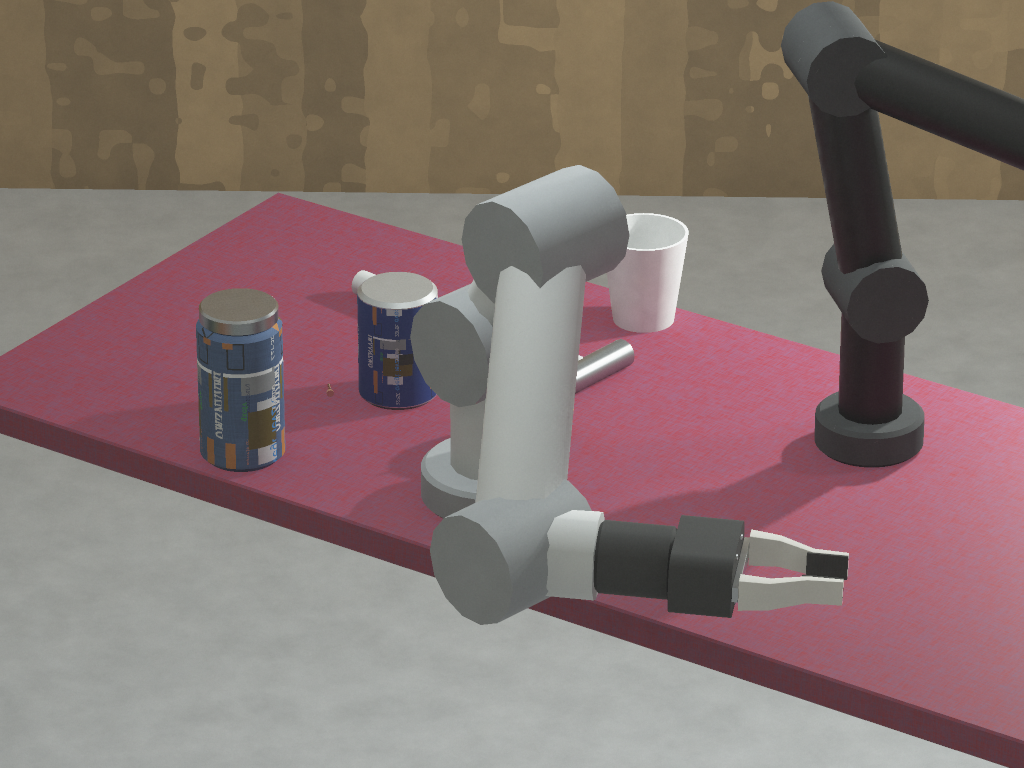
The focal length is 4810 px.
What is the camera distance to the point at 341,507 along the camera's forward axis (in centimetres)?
427.6

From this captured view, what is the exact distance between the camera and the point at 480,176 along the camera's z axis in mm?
6892

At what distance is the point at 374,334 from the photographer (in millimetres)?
4411

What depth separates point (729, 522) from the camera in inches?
158.29

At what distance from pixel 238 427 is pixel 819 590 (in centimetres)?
61.5

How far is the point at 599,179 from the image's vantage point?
412.6 cm

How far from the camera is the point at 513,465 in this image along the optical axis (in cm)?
402.0

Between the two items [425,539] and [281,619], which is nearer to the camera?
[425,539]

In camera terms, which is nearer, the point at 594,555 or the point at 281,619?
the point at 594,555

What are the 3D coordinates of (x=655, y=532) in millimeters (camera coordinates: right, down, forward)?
(119, 123, 3999)

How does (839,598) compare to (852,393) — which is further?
(852,393)

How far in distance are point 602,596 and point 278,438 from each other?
1.235 ft

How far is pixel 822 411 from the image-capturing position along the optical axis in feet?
14.320

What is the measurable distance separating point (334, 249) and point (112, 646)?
3.742 ft

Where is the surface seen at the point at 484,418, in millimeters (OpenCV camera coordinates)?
(-23, 29, 4069)

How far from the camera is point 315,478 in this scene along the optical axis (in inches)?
170.28

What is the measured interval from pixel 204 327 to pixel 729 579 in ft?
1.960

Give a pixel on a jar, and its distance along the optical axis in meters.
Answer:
(240, 380), 4.287 meters
